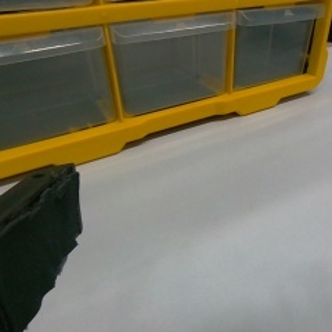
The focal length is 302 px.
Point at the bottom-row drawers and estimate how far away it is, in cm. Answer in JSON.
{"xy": [170, 62], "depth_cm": 27.6}
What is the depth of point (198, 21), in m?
0.26
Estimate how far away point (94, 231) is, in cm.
19.9
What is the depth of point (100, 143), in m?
0.26
